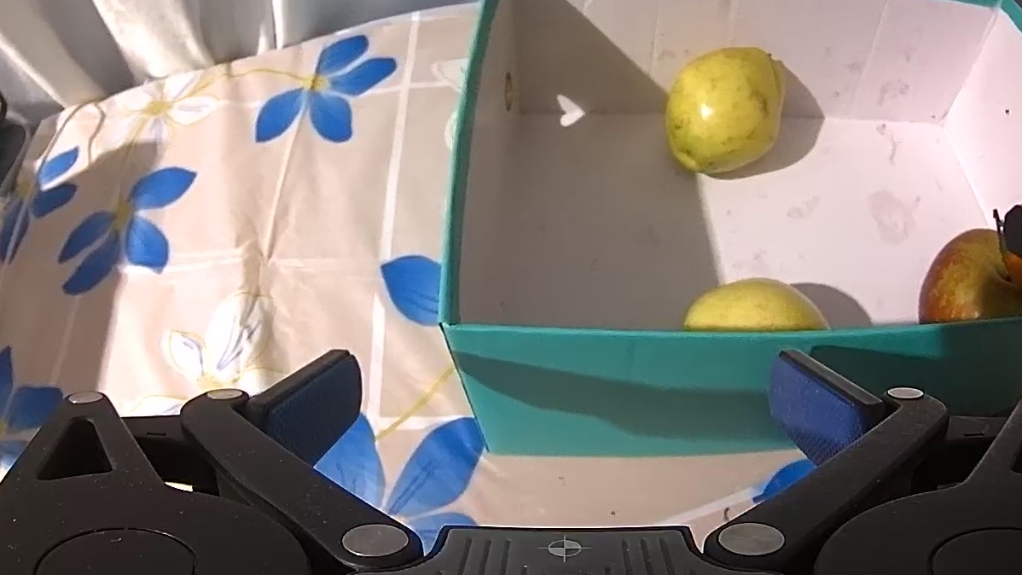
Question: From the camera's perspective, is 'to the left of the yellow pear' a wrong description of where the red-yellow apple is?
Answer: yes

Question: Does the yellow pear sit sideways between the red-yellow apple and the image's right edge?
Answer: no

